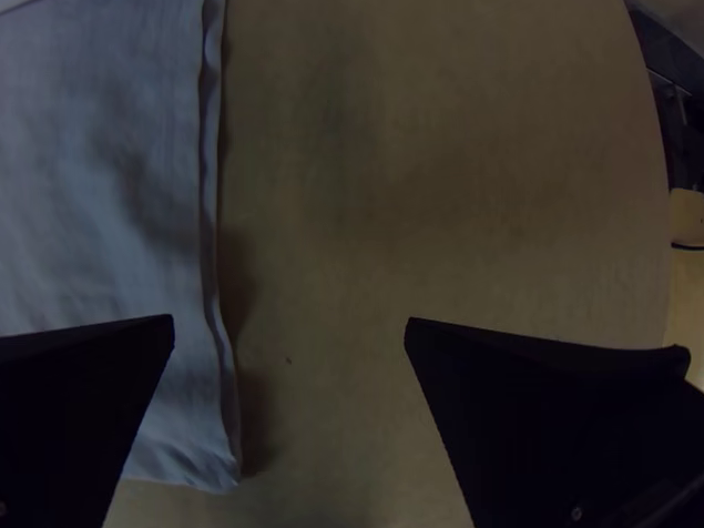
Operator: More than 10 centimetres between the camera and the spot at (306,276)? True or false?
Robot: True.
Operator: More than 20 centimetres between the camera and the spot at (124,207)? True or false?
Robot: False.
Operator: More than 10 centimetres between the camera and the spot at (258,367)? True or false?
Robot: True.
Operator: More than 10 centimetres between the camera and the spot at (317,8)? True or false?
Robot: True.
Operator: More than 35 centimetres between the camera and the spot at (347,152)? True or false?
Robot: False.
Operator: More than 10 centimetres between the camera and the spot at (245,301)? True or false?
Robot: True.
